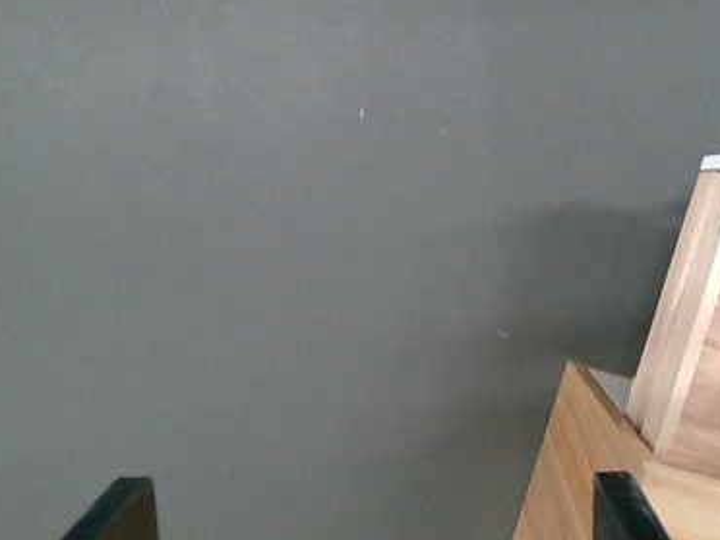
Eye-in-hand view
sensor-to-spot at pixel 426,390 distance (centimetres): 60.4
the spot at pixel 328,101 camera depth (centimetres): 57.4
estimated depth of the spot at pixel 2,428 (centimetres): 63.8
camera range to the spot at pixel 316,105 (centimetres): 57.5
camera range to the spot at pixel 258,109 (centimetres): 57.9
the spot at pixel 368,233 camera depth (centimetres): 58.7
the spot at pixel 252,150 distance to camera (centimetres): 58.4
